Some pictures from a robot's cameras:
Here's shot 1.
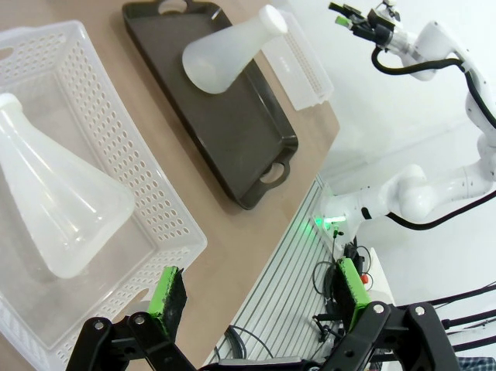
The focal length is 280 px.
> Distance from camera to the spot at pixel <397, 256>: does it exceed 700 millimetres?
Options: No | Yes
Yes
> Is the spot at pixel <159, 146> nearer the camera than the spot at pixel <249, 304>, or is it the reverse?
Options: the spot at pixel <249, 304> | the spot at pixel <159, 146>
the spot at pixel <159, 146>
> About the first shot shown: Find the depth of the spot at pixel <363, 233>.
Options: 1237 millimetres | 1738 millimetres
1738 millimetres
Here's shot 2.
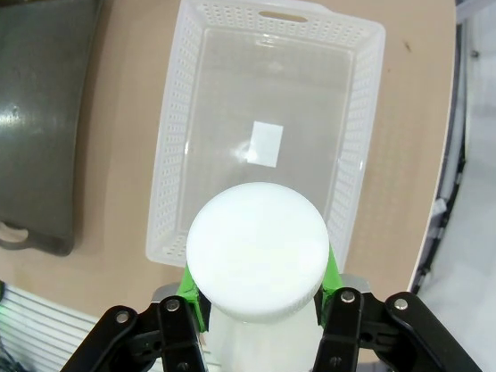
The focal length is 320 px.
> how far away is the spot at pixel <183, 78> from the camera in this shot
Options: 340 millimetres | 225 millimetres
340 millimetres
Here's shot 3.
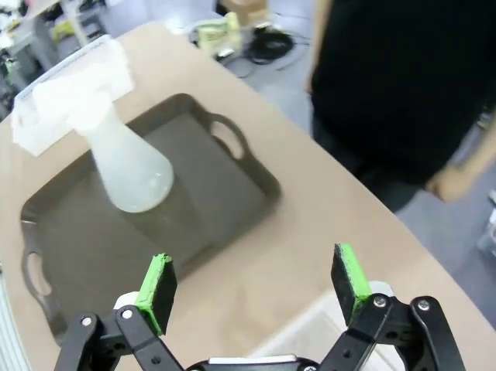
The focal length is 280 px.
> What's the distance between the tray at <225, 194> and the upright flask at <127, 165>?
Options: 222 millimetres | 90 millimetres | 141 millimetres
141 millimetres
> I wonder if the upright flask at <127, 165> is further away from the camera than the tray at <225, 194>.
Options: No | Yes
No
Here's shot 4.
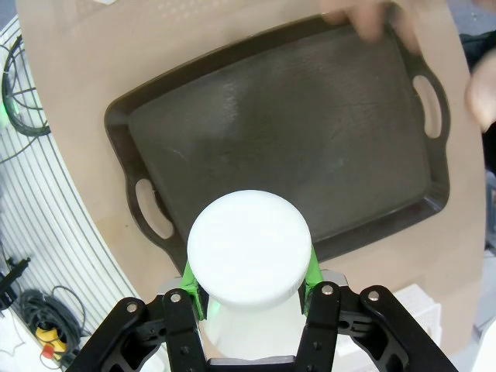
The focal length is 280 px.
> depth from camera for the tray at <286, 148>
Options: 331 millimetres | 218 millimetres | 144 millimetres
331 millimetres
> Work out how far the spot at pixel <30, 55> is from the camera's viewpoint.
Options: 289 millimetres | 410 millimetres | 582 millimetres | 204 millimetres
289 millimetres
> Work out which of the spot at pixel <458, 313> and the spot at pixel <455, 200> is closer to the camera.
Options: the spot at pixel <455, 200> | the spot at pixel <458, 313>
the spot at pixel <455, 200>
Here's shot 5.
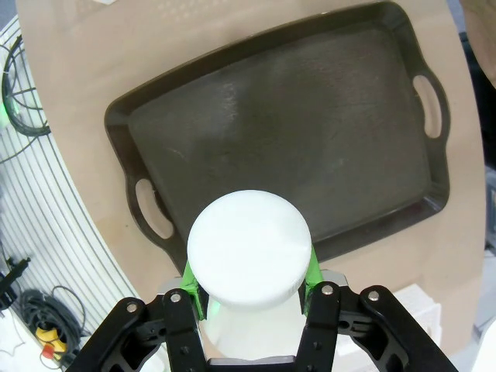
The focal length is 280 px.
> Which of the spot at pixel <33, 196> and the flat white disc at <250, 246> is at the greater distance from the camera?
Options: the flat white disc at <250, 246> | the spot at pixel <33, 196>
the spot at pixel <33, 196>
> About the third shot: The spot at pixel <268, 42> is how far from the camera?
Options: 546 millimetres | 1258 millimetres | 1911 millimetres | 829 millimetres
1911 millimetres
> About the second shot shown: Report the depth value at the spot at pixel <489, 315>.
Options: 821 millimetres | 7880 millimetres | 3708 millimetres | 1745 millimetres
821 millimetres
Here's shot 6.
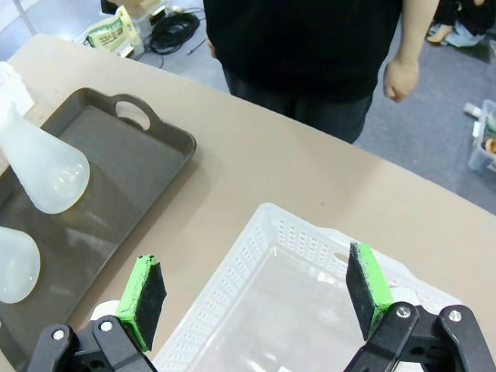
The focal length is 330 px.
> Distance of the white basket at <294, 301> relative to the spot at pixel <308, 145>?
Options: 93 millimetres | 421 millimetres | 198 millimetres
198 millimetres
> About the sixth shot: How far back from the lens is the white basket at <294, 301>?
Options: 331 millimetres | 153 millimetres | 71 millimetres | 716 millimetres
331 millimetres
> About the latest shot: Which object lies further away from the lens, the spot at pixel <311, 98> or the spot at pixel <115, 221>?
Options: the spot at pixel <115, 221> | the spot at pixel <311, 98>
the spot at pixel <311, 98>
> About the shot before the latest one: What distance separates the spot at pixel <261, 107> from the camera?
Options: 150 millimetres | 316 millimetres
316 millimetres
